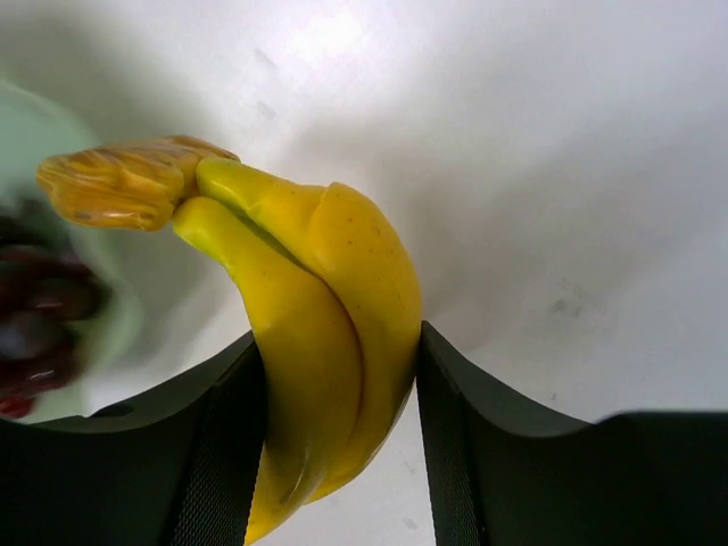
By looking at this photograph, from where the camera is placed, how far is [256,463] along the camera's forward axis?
0.119 m

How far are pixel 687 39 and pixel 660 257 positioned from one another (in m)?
0.099

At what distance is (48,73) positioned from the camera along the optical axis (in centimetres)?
25.1

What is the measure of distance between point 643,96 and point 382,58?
0.404 ft

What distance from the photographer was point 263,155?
0.245m

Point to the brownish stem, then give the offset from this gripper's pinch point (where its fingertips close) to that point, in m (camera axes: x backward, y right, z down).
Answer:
[125,182], offset (0.039, -0.053, -0.041)

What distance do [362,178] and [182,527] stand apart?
193mm

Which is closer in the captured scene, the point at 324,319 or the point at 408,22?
the point at 324,319

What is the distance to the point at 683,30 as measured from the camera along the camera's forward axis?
19.4 centimetres

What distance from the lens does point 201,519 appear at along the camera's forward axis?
81mm

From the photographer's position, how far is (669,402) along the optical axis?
0.805ft

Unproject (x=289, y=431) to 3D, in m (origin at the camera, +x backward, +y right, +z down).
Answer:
(-0.115, -0.019, 0.039)

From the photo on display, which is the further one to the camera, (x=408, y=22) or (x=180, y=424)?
(x=408, y=22)

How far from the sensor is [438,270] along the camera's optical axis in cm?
24.7

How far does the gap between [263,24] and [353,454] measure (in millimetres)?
210

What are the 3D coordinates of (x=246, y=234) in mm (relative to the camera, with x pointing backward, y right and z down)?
(-115, -30, -12)

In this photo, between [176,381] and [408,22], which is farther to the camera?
[408,22]

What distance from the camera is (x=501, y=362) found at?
0.842ft
